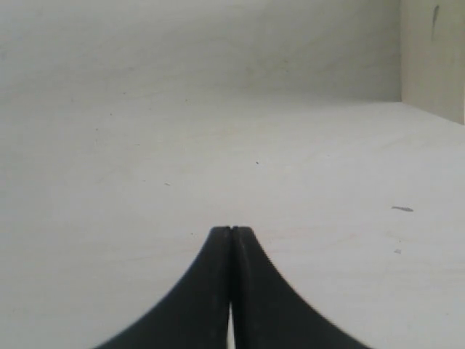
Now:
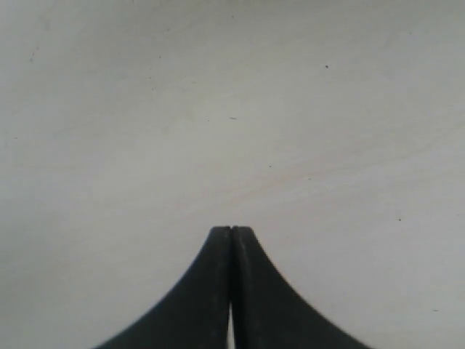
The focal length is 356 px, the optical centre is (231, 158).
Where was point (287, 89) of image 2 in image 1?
[221, 173]
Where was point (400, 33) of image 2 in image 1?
[321, 154]
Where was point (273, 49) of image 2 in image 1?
[216, 137]
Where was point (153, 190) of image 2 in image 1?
[75, 232]
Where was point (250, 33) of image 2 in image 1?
[198, 119]
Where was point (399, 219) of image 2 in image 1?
hidden
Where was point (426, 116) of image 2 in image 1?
[329, 224]
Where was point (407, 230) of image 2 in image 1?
hidden
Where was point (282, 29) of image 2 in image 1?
[227, 123]
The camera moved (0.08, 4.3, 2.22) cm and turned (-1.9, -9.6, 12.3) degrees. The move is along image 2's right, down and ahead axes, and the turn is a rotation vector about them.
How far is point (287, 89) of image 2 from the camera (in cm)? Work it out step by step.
Same point in image 1: (221, 173)
Lens distortion: small
Corrected for the turn = (221, 173) rotated by (1.9, 9.6, -12.3) degrees = (283, 157)
Disparity in y = 157 - 89 = 68 px
Pixels from centre = 157 - 158 = -1 px
Depth = (focal length * move down - pixels from centre * move ahead) / disparity = (356 * 4.3 - (-1) * 2.22) / 68 = (1530.8 - (-2.22)) / 68 = 1533.02 / 68 = 22.5 cm
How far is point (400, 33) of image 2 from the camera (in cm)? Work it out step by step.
Same point in image 1: (321, 154)
Lens distortion: small
Corrected for the turn = (321, 154) rotated by (1.9, 9.6, -12.3) degrees = (383, 115)
Disparity in y = 115 - 33 = 82 px
Pixels from centre = 115 - 158 = -43 px
Depth = (focal length * move down - pixels from centre * move ahead) / disparity = (356 * 4.3 - (-43) * 2.22) / 82 = (1530.8 - (-95.46)) / 82 = 1626.26 / 82 = 19.8 cm
